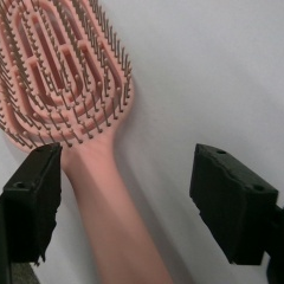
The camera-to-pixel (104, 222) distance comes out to 10.8 cm.
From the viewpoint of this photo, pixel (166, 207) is 12.2 cm away.
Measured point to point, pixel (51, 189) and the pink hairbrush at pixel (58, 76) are 7.5 cm apart.
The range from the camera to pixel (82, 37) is 13.9 cm.
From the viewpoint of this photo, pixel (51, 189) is 7.5 cm away.
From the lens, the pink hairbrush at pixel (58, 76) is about 13.0 cm away.
